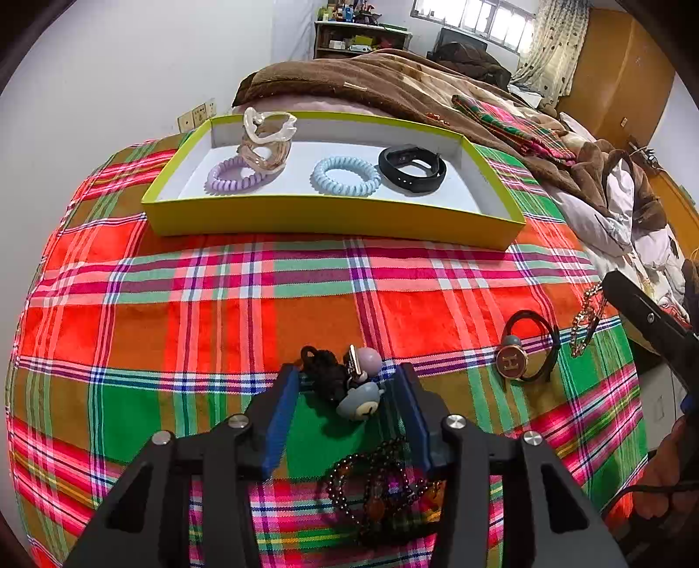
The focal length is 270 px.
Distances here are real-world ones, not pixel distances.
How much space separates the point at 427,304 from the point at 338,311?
0.053 meters

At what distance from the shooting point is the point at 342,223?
0.165 metres

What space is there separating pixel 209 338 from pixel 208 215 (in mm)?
78

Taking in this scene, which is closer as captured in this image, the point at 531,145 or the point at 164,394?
the point at 164,394

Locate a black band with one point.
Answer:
[413, 168]

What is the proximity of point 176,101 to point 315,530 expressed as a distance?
4.065 ft

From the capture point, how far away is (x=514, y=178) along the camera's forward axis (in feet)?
0.898

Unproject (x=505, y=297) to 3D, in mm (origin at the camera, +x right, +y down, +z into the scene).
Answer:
(113, -2, 167)

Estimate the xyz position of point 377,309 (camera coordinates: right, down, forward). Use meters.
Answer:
(0.018, 0.004, 0.148)

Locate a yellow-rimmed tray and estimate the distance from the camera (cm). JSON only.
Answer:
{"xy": [332, 218], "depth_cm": 16.1}

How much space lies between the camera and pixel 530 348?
14.8cm

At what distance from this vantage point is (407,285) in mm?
160

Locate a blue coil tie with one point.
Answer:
[345, 176]

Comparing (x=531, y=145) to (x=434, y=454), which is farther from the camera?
(x=531, y=145)

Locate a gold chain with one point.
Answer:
[583, 321]

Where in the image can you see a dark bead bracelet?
(380,490)

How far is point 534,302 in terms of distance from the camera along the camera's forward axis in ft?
0.550

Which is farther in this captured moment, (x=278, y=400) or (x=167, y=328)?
(x=167, y=328)

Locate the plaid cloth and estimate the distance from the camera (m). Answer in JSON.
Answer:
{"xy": [197, 306], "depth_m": 0.136}

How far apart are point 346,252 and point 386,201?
41mm

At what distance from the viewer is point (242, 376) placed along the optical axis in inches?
4.80

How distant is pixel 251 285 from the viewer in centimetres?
14.8

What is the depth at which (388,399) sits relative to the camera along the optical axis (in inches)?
4.84
